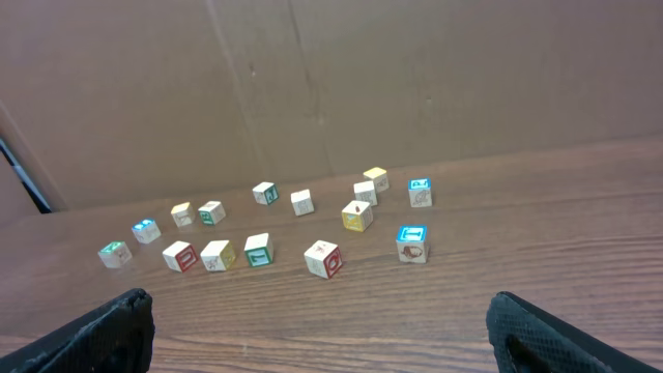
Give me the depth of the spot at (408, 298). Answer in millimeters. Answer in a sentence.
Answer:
The camera is separated from the spot at (408, 298) by 338 mm.
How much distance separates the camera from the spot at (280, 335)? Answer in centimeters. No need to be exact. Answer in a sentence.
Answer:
The spot at (280, 335) has a depth from the camera of 33 cm.
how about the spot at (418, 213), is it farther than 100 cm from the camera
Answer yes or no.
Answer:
No
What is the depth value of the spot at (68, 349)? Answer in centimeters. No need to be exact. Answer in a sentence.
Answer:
The camera sees the spot at (68, 349) at a depth of 6 cm.
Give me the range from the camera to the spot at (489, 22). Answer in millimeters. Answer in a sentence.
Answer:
The distance between the lens and the spot at (489, 22) is 495 mm.
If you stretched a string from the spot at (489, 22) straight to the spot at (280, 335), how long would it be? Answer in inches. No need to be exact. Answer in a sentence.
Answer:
The direct distance between the spot at (489, 22) and the spot at (280, 335) works out to 20 in.
